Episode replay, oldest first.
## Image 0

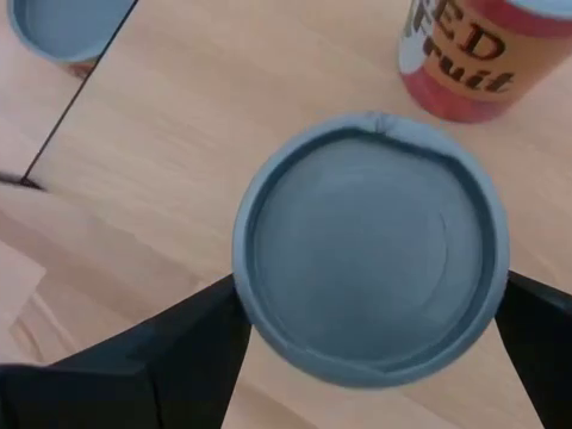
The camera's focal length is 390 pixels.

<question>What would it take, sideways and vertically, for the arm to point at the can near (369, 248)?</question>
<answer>Left by 3 millimetres, up by 15 millimetres.</answer>
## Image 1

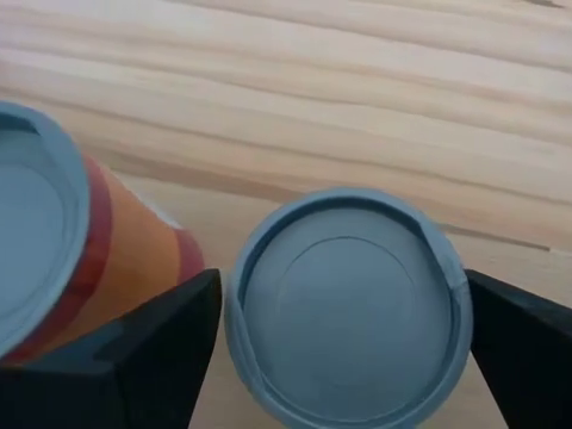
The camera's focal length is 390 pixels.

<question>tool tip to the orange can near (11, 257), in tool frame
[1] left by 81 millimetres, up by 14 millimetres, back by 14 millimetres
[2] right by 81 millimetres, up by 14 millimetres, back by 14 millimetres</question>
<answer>1</answer>
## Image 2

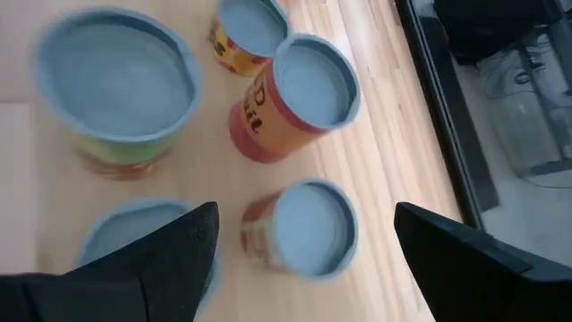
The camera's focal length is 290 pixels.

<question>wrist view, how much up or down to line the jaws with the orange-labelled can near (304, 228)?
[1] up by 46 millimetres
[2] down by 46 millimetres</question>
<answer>2</answer>
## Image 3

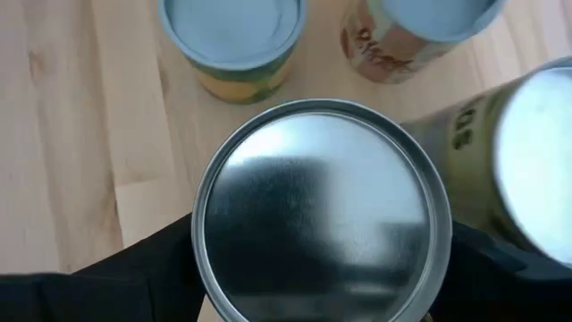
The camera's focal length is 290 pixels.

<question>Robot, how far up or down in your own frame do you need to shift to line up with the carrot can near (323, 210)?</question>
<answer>Up by 17 millimetres.</answer>
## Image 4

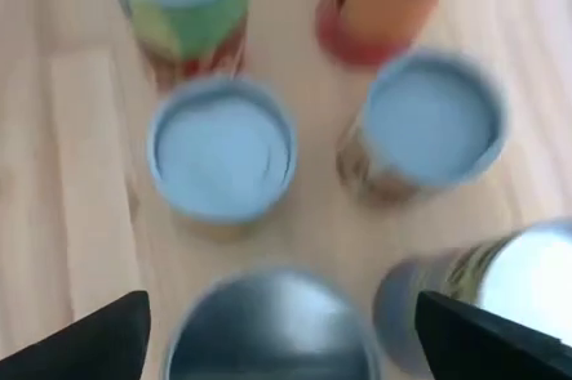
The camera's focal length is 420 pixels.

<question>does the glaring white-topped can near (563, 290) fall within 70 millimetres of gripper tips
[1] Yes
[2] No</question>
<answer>2</answer>
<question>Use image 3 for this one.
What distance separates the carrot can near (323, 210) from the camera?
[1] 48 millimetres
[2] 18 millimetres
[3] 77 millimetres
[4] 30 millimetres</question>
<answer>3</answer>
